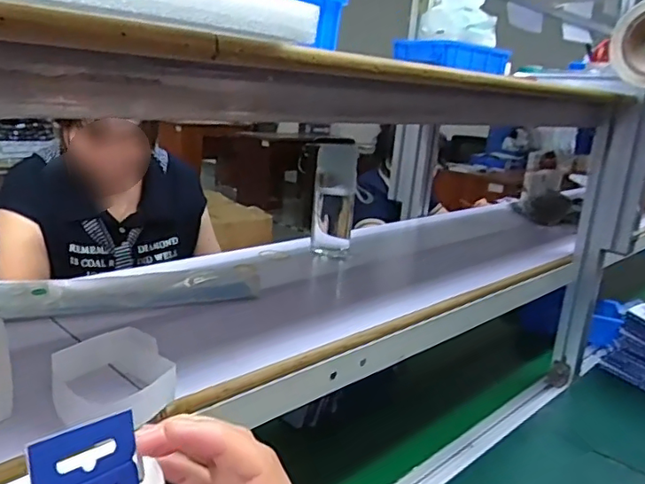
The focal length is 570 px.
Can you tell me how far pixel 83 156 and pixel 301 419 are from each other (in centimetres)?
58.9

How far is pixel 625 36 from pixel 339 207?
47.1 cm

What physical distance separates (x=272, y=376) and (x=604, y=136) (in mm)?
745

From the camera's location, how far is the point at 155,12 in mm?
262

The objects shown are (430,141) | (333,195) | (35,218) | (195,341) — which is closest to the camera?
(333,195)

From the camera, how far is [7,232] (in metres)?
1.009

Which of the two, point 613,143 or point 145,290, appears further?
point 613,143

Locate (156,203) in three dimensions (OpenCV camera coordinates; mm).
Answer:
(-344, -80, 1168)

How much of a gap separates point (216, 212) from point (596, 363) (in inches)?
80.59

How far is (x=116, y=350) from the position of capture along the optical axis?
0.470m

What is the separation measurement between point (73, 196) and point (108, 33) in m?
0.871

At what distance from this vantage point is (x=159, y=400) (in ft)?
1.371

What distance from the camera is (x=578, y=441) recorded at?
2.879 feet

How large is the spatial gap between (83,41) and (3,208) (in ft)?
2.926

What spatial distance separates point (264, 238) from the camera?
9.329 feet

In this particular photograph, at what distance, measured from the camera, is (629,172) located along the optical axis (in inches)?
36.27

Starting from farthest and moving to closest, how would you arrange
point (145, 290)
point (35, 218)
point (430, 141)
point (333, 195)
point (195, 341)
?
point (430, 141), point (35, 218), point (195, 341), point (333, 195), point (145, 290)

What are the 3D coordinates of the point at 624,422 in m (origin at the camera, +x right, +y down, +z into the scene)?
(0.464, 0.278, 0.914)

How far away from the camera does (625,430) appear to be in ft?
2.925

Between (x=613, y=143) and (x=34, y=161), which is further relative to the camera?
(x=34, y=161)

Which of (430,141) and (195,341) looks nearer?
(195,341)

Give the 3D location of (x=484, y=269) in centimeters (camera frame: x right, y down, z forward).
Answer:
(32.6, 5.5, 118.4)

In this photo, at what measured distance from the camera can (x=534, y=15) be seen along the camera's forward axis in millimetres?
1529
